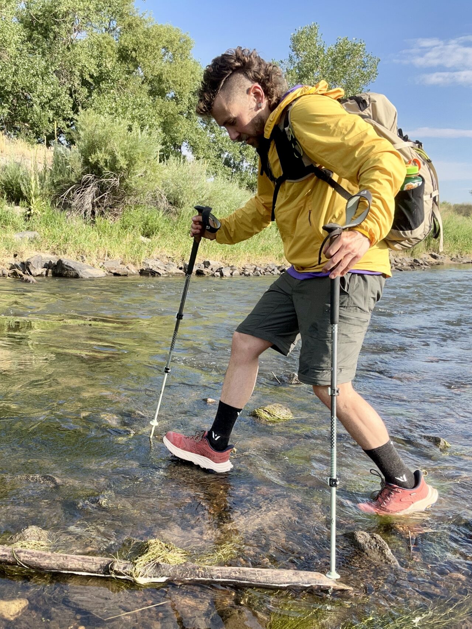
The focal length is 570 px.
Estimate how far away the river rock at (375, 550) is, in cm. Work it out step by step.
Endpoints: (354, 531), (398, 566)
Real size ≈ 28.4 cm
Size in pixels = √((398 - 354)² + (566 - 531)²) = 56 px
Distance = focal length · real size / size in pixels = 570 · 28.4 / 56 = 289.1 cm
